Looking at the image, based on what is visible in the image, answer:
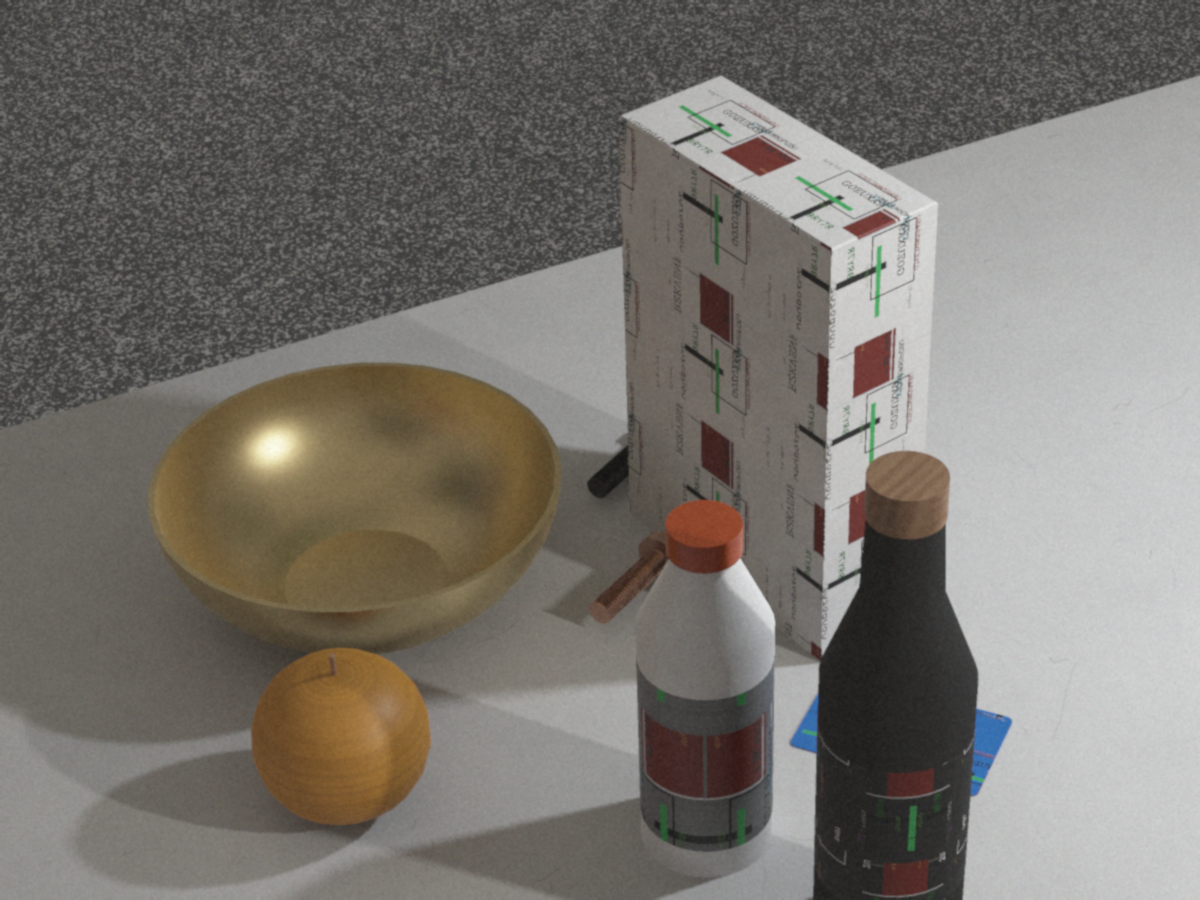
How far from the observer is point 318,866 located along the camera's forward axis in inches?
44.51

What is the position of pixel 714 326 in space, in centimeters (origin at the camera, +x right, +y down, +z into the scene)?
(5.1, -5.5, 118.9)

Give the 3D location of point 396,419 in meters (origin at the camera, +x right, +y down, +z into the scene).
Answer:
(-0.100, -0.015, 1.324)

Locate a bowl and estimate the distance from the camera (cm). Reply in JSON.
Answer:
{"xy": [356, 504], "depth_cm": 131.8}

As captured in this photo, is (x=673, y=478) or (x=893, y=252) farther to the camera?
(x=673, y=478)

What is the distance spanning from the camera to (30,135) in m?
2.998

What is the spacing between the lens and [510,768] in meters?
1.175

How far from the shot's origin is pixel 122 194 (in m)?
2.889

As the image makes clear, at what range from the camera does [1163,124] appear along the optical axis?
5.280 ft

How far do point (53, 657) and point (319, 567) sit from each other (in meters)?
0.132

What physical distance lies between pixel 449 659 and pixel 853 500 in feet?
0.664

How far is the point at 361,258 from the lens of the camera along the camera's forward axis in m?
2.771

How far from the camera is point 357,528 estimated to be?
1309 millimetres

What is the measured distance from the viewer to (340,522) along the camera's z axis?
1311 mm

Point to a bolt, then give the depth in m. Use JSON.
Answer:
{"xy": [632, 579], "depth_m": 1.252}

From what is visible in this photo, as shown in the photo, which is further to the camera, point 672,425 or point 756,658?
point 672,425

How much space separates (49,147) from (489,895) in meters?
2.013

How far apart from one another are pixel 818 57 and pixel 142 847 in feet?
6.863

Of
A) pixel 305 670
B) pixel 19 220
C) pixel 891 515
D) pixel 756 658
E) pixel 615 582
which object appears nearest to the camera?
pixel 891 515
